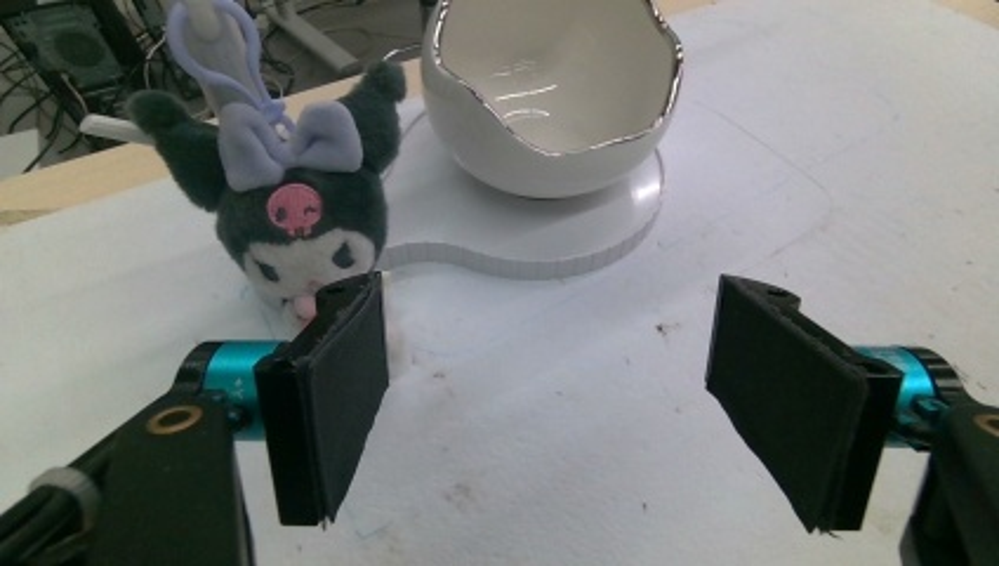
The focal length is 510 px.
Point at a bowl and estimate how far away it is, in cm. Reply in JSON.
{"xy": [554, 95], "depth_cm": 31.0}
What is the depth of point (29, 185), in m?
0.341
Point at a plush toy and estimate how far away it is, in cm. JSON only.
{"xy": [293, 218], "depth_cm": 18.2}
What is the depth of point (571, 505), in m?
0.208
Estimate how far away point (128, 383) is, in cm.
23.6
